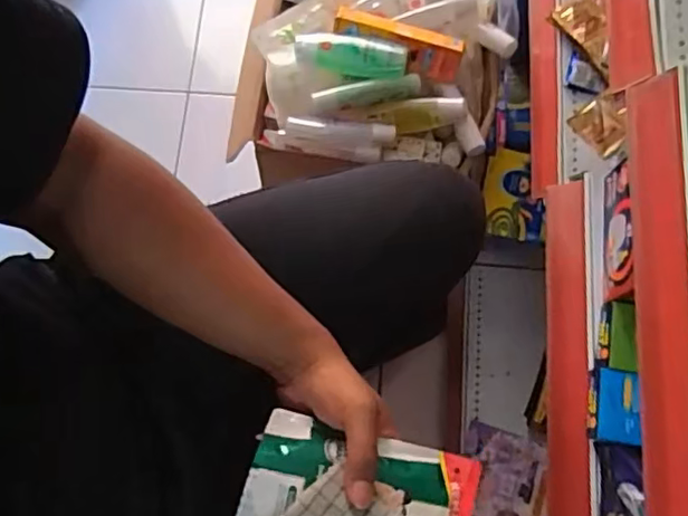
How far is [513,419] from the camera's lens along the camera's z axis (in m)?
0.930

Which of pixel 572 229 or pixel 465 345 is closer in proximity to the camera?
pixel 572 229

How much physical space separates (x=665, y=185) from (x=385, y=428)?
284mm

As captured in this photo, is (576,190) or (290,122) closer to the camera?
(576,190)

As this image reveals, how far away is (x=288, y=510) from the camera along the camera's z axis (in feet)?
1.467

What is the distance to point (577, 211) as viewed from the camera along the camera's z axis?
657 millimetres

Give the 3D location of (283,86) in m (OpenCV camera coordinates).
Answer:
(-0.076, -0.214, 0.796)

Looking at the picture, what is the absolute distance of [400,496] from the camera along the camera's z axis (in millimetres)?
468

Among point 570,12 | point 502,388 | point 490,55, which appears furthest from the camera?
point 502,388

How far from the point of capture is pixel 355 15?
806 mm

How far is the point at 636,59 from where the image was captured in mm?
526

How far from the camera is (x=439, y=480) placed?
488 millimetres

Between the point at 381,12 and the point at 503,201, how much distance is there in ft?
1.019

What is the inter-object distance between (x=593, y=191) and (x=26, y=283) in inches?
20.74

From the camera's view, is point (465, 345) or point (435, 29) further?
point (465, 345)

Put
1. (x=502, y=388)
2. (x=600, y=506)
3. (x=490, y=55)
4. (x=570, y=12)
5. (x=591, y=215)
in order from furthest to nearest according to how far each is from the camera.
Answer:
(x=502, y=388) → (x=490, y=55) → (x=570, y=12) → (x=591, y=215) → (x=600, y=506)

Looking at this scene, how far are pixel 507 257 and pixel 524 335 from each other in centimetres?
12.5

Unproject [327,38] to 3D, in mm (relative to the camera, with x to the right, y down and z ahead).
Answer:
(-20, -267, 776)

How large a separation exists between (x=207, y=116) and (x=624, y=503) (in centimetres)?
99.4

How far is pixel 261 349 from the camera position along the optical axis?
499 mm

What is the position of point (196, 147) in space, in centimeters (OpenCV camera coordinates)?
(-29.8, -22.1, 127.8)

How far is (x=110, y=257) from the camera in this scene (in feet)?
1.489

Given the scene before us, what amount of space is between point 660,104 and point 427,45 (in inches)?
13.99
